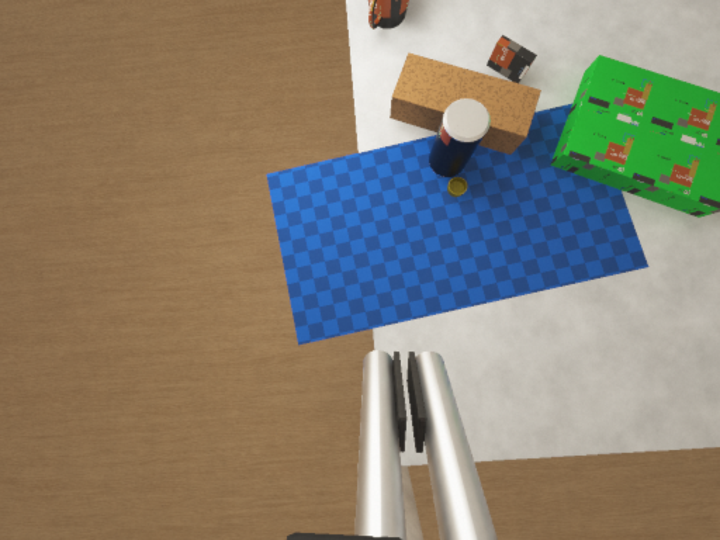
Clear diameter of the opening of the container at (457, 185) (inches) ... 1.1
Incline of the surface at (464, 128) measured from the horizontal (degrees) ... 1
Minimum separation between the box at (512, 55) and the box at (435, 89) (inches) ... 2.0
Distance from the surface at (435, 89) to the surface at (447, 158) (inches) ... 5.0
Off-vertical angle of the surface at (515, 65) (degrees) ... 0
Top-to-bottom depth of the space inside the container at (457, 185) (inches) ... 0.4
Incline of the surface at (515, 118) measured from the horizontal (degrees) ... 0
